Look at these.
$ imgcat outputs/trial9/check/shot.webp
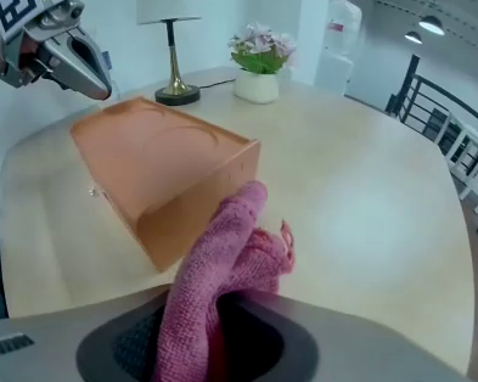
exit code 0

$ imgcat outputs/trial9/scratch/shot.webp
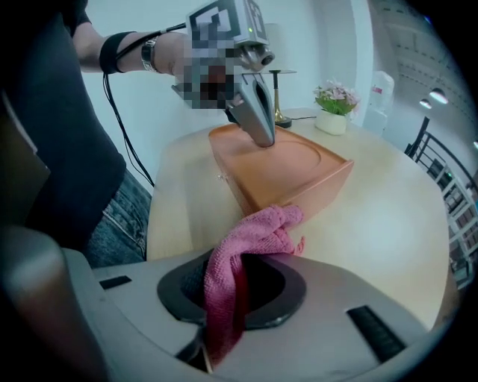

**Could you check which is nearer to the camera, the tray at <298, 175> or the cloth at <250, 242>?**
cloth

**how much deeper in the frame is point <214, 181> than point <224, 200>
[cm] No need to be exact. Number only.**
4

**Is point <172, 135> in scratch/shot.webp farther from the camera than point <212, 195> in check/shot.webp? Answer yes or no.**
yes

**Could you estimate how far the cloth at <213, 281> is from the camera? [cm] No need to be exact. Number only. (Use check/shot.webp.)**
7

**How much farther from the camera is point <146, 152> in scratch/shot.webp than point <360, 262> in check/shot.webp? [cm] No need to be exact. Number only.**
31

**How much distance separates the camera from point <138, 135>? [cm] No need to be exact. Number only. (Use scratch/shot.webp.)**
44

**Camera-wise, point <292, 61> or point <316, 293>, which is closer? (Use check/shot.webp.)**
point <316, 293>

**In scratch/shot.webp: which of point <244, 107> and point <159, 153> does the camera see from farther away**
point <159, 153>

